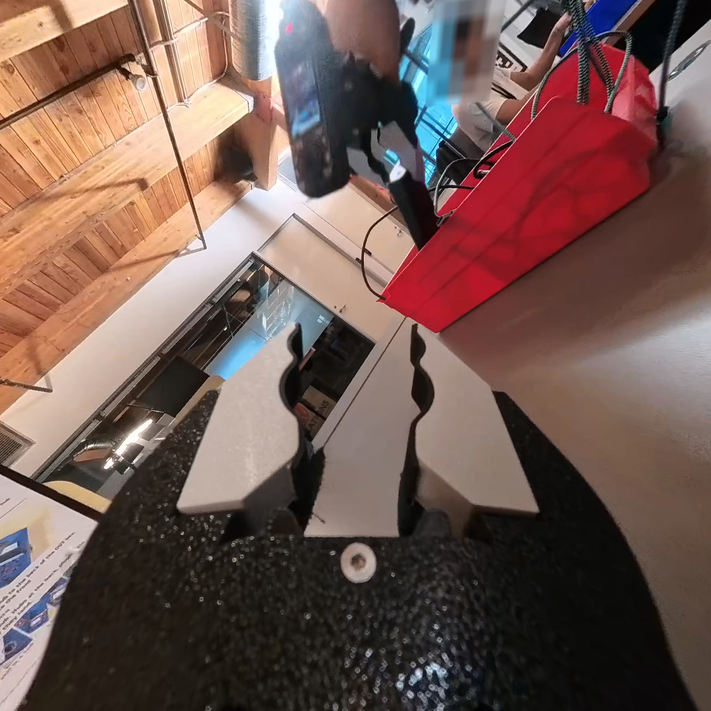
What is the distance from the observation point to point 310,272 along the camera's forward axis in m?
4.57

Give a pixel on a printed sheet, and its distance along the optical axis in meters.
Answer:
(27,577), 0.406 meters

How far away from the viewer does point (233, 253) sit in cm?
423.0

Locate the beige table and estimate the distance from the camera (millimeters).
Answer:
(596, 384), 160 millimeters

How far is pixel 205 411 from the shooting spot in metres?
0.08

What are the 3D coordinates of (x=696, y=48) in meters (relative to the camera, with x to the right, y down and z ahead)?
(0.353, -0.319, 0.309)

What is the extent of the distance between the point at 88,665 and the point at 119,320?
4.57 m

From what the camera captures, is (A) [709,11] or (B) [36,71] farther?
(B) [36,71]

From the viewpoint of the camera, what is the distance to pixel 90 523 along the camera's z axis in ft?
1.54

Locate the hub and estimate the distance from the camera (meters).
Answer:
[413, 207], 0.354 meters

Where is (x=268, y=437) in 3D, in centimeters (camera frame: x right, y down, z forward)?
(-2.2, 2.1, 7.6)

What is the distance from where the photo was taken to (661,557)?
98 millimetres

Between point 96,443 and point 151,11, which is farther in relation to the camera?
point 96,443

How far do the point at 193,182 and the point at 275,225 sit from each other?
3.746ft

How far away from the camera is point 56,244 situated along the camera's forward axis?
2.45 m

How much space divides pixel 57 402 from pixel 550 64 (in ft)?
16.48

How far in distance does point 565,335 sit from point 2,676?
0.68 metres

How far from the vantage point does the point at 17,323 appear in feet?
9.96

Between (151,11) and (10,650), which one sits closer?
(10,650)

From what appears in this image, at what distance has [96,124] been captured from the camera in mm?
2506
